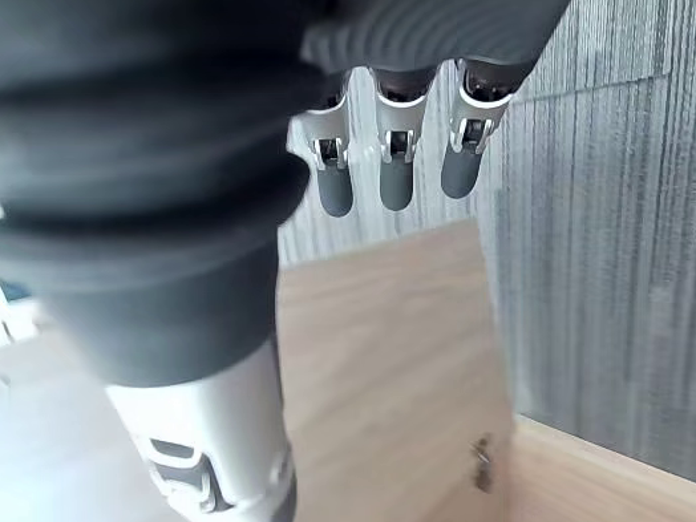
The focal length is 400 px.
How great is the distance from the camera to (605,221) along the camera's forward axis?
0.584m

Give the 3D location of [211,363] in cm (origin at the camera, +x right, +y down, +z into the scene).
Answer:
(-2.1, 1.5, 6.0)

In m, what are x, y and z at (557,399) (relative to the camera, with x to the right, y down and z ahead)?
(0.380, 0.250, 0.697)

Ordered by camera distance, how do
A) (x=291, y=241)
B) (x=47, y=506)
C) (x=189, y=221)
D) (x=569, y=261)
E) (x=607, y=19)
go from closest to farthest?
(x=189, y=221)
(x=47, y=506)
(x=607, y=19)
(x=569, y=261)
(x=291, y=241)

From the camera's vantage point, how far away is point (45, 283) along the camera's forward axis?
0.053 metres

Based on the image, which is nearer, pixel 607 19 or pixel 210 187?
pixel 210 187

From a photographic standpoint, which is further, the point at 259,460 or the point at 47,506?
the point at 47,506

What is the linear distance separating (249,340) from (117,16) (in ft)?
0.144

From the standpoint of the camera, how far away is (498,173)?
69.2 centimetres

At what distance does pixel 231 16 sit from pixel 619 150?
2.118 ft

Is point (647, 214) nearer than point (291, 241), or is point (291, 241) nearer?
point (647, 214)

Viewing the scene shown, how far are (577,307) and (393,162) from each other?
596 millimetres

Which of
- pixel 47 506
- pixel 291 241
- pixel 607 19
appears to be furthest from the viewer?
pixel 291 241

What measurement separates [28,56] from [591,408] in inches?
31.66

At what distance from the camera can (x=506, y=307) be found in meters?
0.737

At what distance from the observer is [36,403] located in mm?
340

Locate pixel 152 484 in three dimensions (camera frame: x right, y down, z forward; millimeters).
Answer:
(-193, 219, 382)

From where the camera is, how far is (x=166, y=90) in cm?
4.8

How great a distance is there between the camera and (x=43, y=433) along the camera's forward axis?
13.37 inches

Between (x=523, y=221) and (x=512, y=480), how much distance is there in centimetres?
48.8

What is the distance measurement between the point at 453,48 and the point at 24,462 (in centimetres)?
43.9

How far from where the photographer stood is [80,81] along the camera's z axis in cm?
4.4

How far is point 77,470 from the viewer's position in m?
0.351
